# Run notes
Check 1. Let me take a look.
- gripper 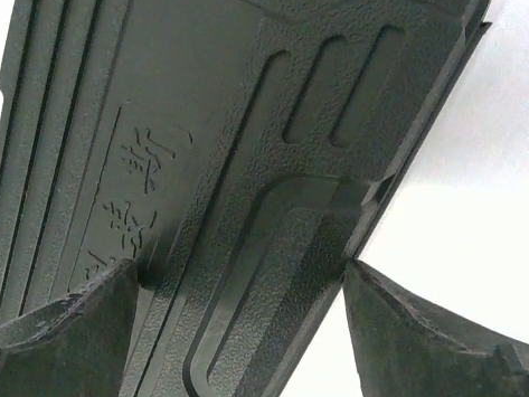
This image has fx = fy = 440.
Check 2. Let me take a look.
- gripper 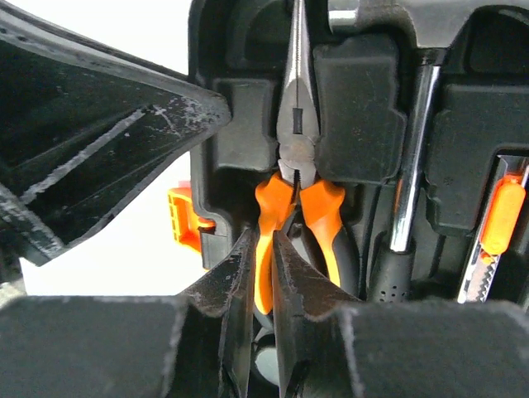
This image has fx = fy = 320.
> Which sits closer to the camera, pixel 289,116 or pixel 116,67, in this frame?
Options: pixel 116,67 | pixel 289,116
pixel 116,67
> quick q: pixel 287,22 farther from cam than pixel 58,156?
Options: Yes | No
Yes
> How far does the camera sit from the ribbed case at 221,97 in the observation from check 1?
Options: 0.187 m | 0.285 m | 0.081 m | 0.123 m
0.123 m
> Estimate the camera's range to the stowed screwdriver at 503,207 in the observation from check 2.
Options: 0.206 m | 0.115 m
0.115 m
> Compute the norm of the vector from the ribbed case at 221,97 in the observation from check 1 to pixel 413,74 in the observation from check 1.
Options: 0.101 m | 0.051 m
0.051 m
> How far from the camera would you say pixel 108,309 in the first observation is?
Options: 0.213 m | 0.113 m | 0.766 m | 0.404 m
0.113 m
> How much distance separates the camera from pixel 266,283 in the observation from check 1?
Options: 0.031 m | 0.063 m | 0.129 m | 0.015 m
0.129 m
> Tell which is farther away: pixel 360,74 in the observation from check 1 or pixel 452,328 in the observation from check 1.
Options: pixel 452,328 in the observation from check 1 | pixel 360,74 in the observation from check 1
pixel 360,74 in the observation from check 1
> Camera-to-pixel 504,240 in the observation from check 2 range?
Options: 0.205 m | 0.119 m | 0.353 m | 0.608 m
0.119 m
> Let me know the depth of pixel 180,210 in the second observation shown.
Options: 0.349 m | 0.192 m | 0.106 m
0.192 m
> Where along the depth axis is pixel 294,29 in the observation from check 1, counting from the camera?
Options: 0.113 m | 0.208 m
0.113 m
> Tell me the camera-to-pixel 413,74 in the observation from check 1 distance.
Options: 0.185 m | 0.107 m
0.107 m
